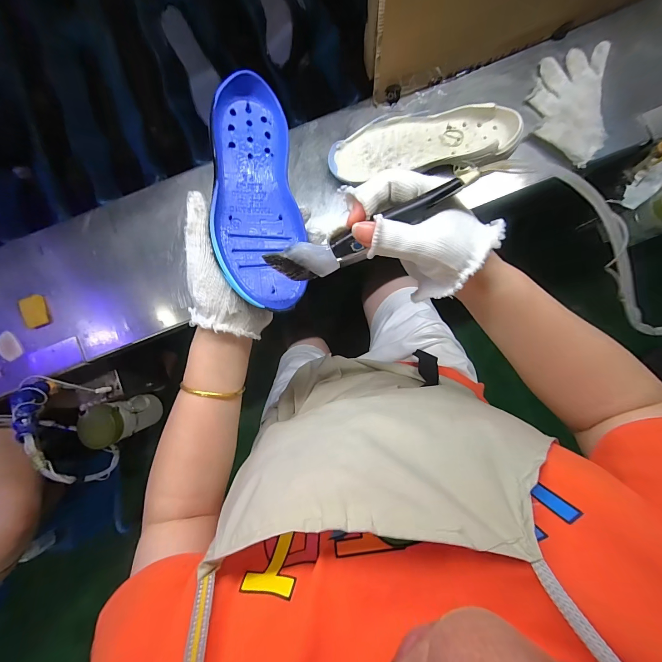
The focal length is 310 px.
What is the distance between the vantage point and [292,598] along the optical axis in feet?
0.574

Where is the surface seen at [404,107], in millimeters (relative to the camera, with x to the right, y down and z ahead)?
(121, -365, 513)

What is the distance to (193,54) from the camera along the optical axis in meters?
0.539

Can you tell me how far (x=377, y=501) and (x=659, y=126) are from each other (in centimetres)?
71.2

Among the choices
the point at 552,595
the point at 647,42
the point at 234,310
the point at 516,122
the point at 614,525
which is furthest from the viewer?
the point at 647,42

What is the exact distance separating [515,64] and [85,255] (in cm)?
79.4

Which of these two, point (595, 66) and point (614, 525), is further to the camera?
point (595, 66)

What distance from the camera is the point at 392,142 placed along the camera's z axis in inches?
19.65

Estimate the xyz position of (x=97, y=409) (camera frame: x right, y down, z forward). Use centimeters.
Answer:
(-41.7, 14.0, 56.0)

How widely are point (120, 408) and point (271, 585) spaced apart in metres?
0.527

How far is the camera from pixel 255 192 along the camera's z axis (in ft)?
0.972

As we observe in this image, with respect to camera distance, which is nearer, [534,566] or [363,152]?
[534,566]

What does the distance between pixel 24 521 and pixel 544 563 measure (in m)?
0.784

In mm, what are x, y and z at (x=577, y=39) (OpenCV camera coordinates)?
(399, -473, 508)

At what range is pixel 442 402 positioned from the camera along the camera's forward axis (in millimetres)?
284

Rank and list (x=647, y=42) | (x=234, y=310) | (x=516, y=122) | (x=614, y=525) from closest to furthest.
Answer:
(x=614, y=525)
(x=234, y=310)
(x=516, y=122)
(x=647, y=42)

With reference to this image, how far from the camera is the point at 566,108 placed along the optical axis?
19.26 inches

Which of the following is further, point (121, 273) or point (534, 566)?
point (121, 273)

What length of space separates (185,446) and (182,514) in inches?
2.29

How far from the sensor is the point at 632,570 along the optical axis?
0.146m

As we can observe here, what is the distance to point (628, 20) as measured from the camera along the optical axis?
53.0 cm

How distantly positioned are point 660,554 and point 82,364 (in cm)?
68.7

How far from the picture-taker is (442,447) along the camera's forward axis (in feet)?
0.692
